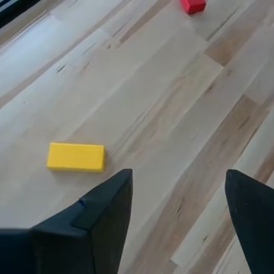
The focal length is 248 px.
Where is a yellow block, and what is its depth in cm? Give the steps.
Location: (75, 155)
Edges: (48, 156), (105, 158)
Size in the image = √((105 − 48)² + (158 − 156)²) = 57 px
Physical size ≈ 6.4 cm
Distance = focal length × physical size / size in the image = 248 × 6.4 / 57 = 27.8 cm
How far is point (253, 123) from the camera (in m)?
0.331
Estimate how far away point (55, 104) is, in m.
0.311
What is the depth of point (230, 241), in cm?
28.1
